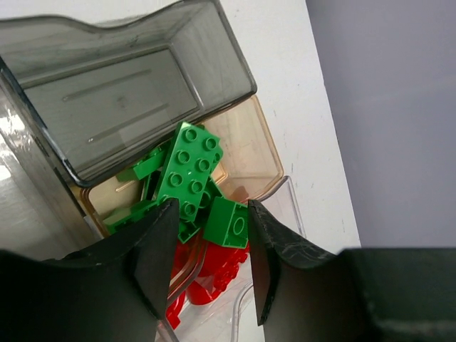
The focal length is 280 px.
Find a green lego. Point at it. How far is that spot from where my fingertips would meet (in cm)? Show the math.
Where the fingertips would meet: pixel (212, 205), depth ≈ 14.9 cm
Green lego: pixel (225, 229), depth ≈ 19.4 cm
Ahead = object depth - fingertip depth = 19.4 - 14.9 = 4.5 cm
Right of the fingertips ≈ 0.7 cm
Down from the fingertips ≈ 2.2 cm
Straight-line distance = sqrt(ahead^2 + right^2 + down^2) = sqrt(4.5^2 + 0.7^2 + 2.2^2) = 5.1 cm
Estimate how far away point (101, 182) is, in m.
0.139
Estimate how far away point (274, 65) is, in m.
0.376
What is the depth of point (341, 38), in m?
0.494
